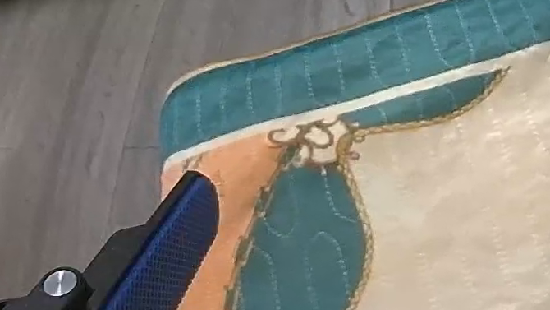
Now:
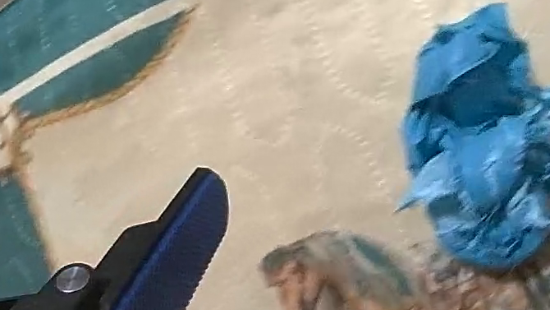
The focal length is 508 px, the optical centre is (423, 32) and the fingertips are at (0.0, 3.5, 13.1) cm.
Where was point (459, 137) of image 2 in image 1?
out of view
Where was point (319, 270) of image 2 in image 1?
out of view
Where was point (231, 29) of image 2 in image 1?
[533, 85]
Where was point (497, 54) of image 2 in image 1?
out of view
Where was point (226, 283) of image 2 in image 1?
[526, 246]
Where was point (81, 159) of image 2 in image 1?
[409, 160]
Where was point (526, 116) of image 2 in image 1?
out of view
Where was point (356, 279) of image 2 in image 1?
out of view
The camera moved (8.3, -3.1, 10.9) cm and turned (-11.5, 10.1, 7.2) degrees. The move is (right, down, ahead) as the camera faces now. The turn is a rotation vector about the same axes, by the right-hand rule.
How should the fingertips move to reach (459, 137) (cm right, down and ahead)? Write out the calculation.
Match in image 1: out of view, so can't triangulate
Depth by eye ≈ 14.3 cm
Right of the camera = (x − centre x) × depth / focal length = (459 − 423) × 14.3 / 508 = 1.0 cm
Down from the camera = (y − centre y) × depth / focal length = (137 − 32) × 14.3 / 508 = 3.0 cm
Offset = (right, down, depth) − fingertips = (1.0, 3.0, 14.3) − (0.0, 3.5, 13.1) = (1.0, -0.5, 1.2) cm
Would closing now pinch that exact spot? maybe
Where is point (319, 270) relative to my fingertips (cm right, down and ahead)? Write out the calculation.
Match in image 1: out of view, so can't triangulate
Depth by eye ≈ 14.7 cm
Right of the camera ≈ -3.3 cm
Down from the camera ≈ 7.6 cm
Offset = (right, down, depth) − fingertips = (-3.3, 7.6, 14.7) − (0.0, 3.5, 13.1) = (-3.3, 4.1, 1.6) cm
Would closing now pinch that exact spot? no
